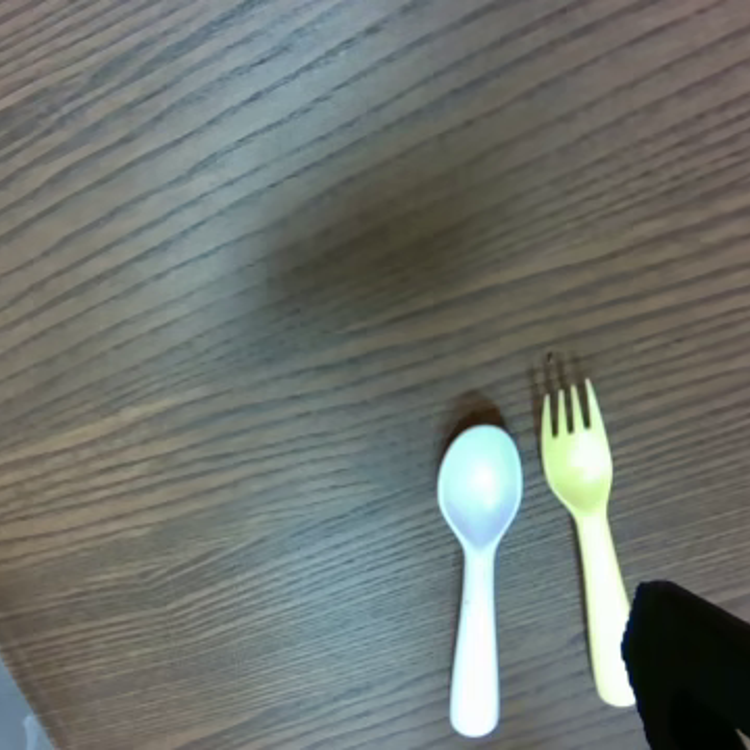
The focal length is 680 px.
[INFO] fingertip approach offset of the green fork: 151 millimetres
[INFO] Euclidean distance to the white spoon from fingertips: 178 millimetres
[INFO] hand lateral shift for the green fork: Right by 107 millimetres
